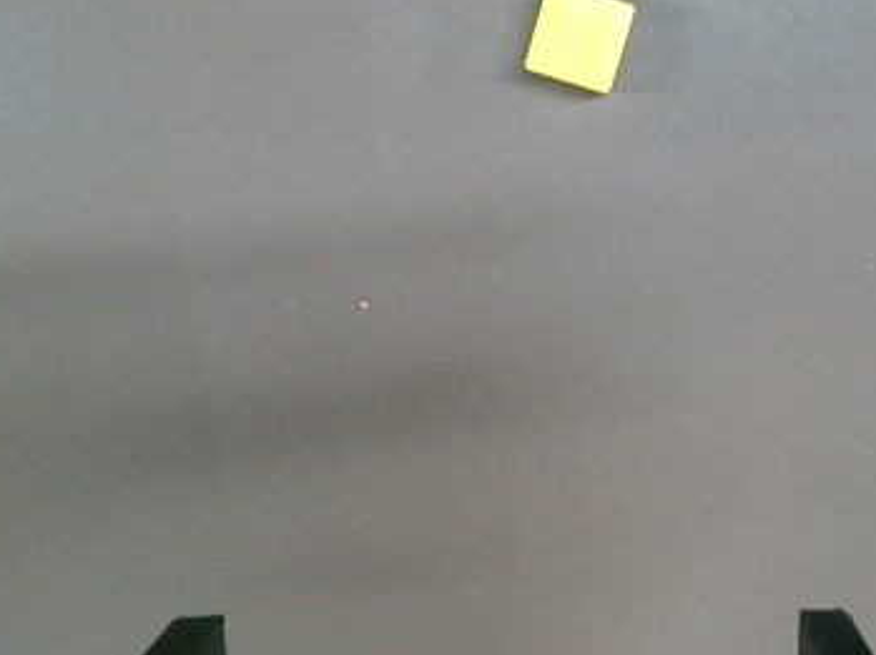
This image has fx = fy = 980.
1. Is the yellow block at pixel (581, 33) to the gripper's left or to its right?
For the yellow block at pixel (581, 33), it's right.
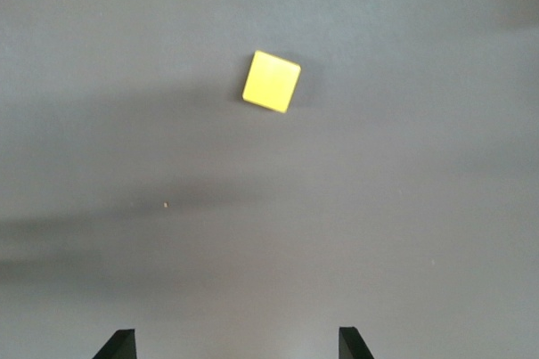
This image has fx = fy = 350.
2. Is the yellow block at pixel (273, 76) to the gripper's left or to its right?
For the yellow block at pixel (273, 76), it's right.
